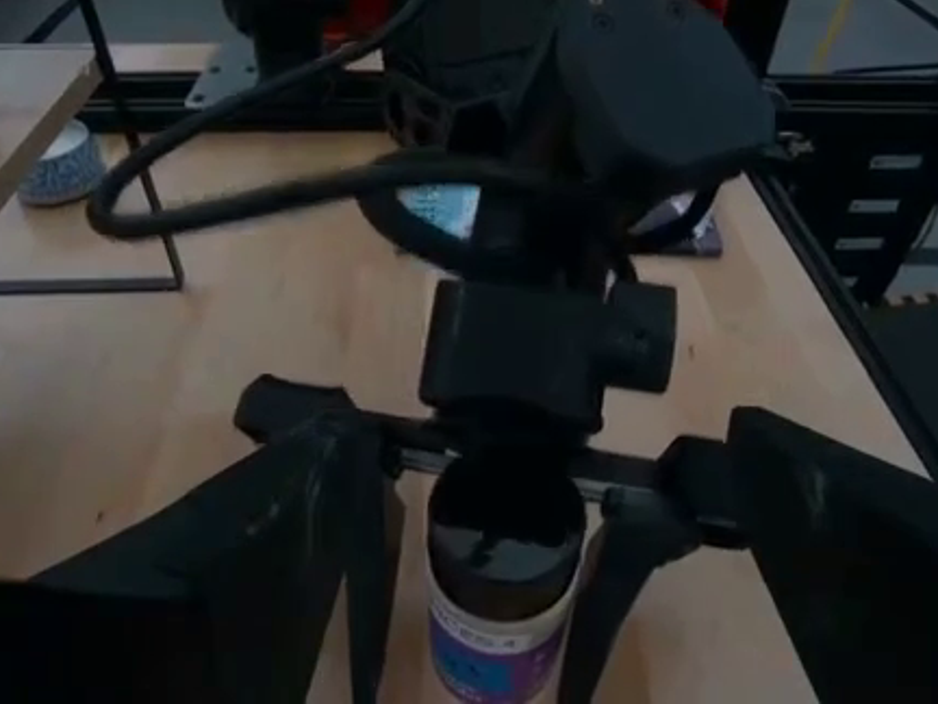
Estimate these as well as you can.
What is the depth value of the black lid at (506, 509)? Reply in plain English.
About 198 mm from the camera.
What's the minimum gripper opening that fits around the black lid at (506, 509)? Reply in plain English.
Close to 42 mm.
